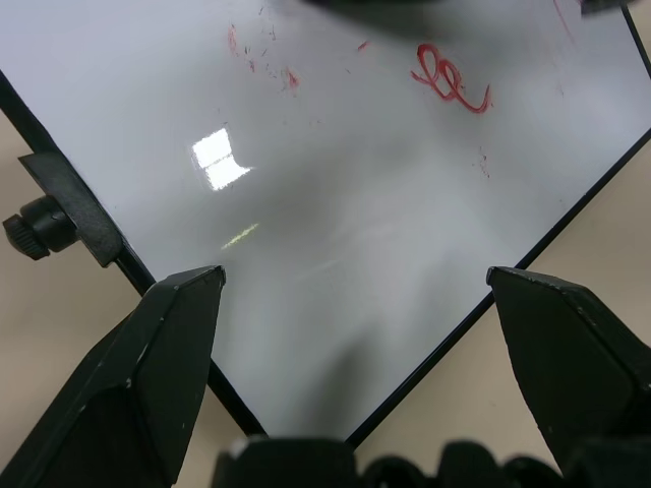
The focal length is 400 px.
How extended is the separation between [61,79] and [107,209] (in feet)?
0.117

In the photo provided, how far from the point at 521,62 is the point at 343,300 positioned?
0.450ft

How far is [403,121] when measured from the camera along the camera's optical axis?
15.0cm

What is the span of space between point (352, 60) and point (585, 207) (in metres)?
0.130

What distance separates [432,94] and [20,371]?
164 mm

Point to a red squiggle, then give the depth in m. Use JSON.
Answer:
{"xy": [451, 87], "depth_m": 0.161}

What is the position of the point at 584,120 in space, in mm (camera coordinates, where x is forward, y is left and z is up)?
(194, -126, 61)

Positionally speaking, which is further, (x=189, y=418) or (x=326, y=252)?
(x=326, y=252)

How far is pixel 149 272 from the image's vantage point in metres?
0.107

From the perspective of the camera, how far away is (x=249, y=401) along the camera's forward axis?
0.379ft

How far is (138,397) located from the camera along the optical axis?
60 mm

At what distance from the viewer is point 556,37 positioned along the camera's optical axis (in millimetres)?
190

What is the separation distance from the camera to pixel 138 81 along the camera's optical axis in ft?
0.365

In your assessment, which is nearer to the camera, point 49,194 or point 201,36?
point 49,194

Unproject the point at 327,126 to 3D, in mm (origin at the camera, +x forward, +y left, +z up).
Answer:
(137, -1, 41)

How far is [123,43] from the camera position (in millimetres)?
111

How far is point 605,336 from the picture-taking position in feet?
0.218

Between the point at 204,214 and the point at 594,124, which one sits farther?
the point at 594,124
